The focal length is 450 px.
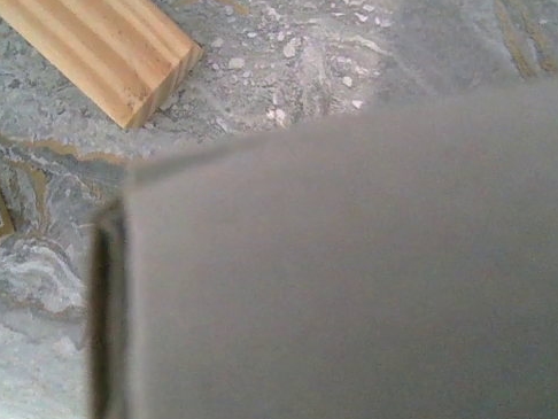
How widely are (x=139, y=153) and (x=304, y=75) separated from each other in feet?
0.176

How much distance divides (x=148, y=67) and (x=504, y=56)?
0.096 meters

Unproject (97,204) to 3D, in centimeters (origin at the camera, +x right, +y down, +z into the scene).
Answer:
(-5.6, -0.1, 13.9)

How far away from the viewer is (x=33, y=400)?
15.4 centimetres

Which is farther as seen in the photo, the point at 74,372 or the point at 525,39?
the point at 74,372

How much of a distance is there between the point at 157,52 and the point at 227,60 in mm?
21

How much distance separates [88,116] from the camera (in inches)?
5.26

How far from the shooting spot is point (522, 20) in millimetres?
123

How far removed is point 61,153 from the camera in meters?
0.136

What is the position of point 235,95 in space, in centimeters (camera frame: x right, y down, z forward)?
(-1.2, -3.3, 13.1)

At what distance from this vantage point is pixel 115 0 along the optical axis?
113 mm

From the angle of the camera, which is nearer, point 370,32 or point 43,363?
point 370,32

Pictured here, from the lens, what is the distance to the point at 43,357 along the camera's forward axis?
0.150 metres

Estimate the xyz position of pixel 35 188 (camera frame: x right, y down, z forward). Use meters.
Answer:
(-0.076, -0.006, 0.139)

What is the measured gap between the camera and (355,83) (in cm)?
12.8

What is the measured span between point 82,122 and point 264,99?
0.055 meters

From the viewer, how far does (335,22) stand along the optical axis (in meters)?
0.125

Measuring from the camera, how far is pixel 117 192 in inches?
5.39

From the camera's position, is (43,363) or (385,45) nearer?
(385,45)

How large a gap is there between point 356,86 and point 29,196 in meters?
0.105

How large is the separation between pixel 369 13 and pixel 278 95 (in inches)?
1.30
